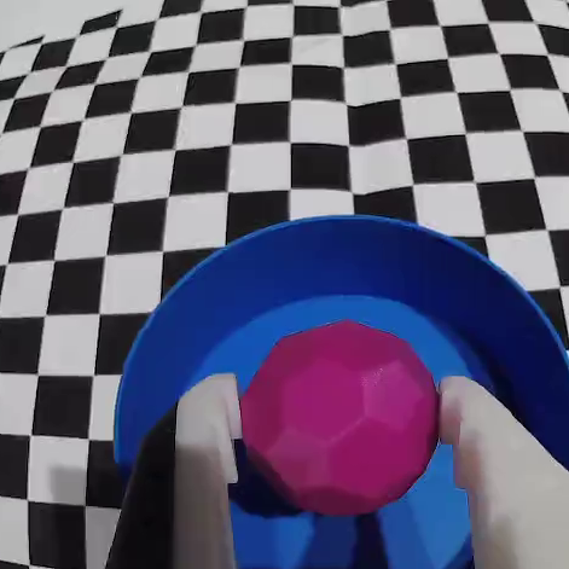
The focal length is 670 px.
range the pink ball at pixel (340, 417) to the round blue box at pixel (306, 260)	6.3 centimetres
true width of the pink ball	3.8 centimetres
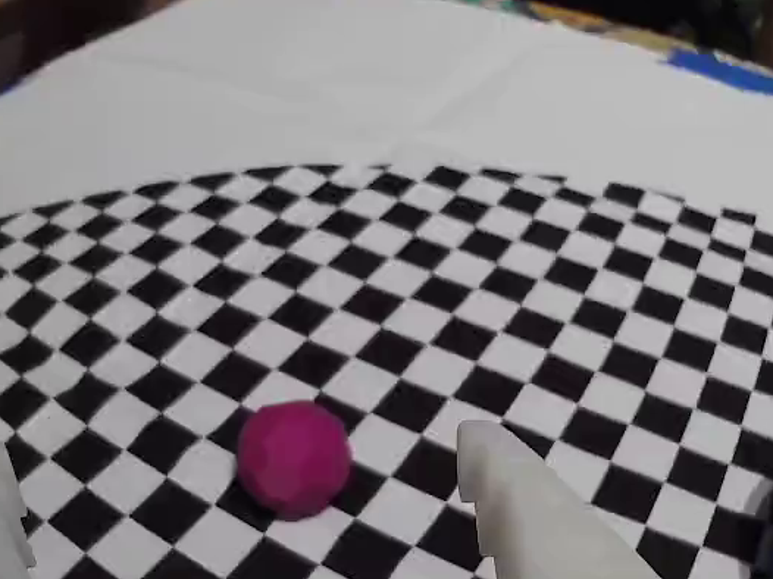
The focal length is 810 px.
true width of the ball	3.4 centimetres
